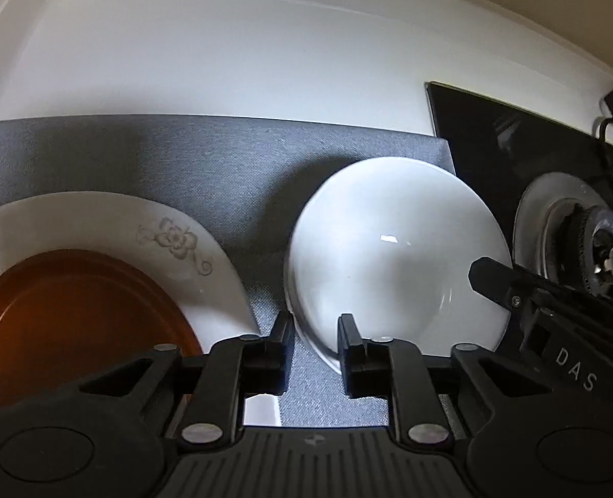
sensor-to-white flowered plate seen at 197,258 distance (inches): 7.4
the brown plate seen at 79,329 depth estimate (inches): 6.8
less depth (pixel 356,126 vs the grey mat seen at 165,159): grey mat seen at 165,159
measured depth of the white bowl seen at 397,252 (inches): 8.1
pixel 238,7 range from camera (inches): 10.9
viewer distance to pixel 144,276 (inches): 7.3
